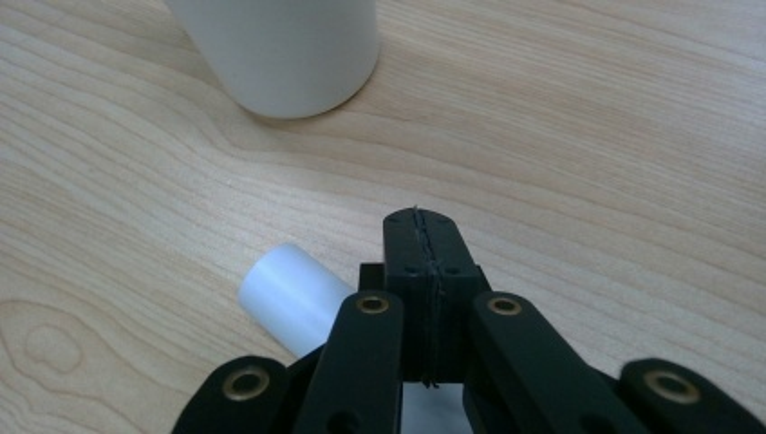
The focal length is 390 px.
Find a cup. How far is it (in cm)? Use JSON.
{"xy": [288, 49], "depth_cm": 13.1}
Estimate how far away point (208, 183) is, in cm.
15.6
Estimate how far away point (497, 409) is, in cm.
6.3
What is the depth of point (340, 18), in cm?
13.2
